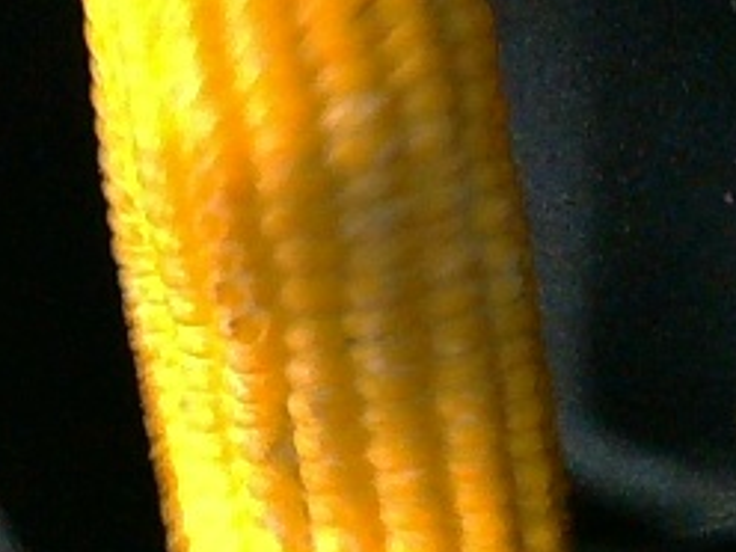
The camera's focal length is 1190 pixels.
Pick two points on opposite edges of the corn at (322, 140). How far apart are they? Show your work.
Physical size ≈ 4.9 cm
Endpoints: (105, 177), (503, 110)
Apparent size = √((503 − 105)² + (177 − 110)²) = 404 px
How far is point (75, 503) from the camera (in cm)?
20.1
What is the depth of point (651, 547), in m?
0.198
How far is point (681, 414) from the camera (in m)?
0.196
